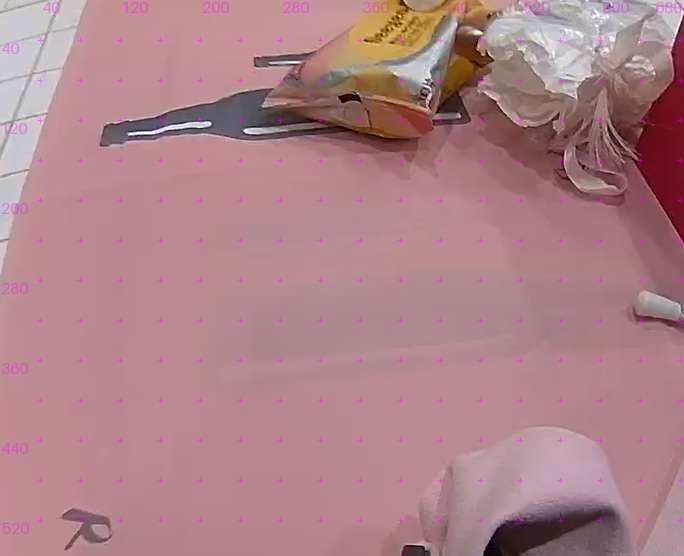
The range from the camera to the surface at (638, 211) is 28.2 centimeters.
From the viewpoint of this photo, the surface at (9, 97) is 35.2 centimeters away.
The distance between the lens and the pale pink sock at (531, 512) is 11.9 centimeters.
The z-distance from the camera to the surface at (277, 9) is 40.1 centimeters.
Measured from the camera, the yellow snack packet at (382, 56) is 29.1 centimeters away.
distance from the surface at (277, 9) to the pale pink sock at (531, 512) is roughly 35.9 centimeters
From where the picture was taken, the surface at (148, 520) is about 19.1 centimeters away.
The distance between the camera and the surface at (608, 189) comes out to 28.4 centimeters.
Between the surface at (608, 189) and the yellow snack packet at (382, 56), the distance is 11.4 centimeters.
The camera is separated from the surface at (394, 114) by 28.7 centimeters.
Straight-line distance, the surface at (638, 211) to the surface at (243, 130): 18.1 centimeters.
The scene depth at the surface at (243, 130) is 31.7 centimeters.
